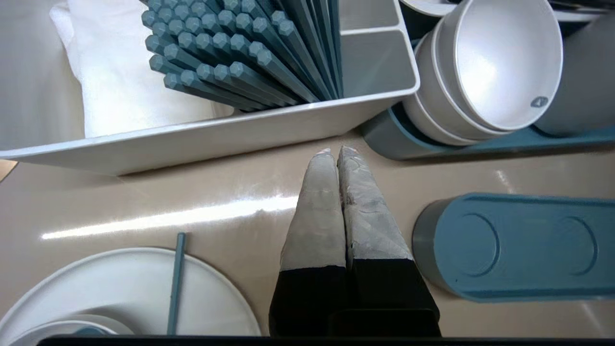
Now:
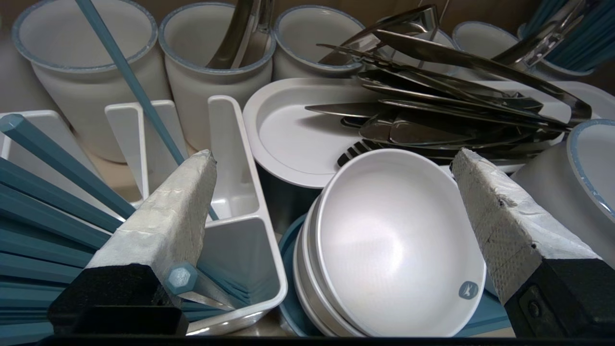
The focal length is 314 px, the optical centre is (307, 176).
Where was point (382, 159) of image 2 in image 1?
out of view
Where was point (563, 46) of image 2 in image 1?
out of view
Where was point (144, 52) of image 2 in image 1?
out of view
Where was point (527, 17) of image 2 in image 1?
out of view
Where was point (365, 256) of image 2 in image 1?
[463, 75]
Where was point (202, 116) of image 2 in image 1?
out of view
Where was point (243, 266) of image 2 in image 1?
[358, 80]
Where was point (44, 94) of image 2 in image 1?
out of view
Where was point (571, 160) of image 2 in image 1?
out of view
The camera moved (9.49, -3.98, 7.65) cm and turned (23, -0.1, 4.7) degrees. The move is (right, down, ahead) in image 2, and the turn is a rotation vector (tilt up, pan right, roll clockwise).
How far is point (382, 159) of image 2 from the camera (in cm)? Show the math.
Same point in image 1: out of view, so can't triangulate
Depth by eye ≈ 20.0 cm
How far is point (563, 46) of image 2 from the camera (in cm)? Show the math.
Same point in image 1: out of view, so can't triangulate
Depth by eye ≈ 37.5 cm
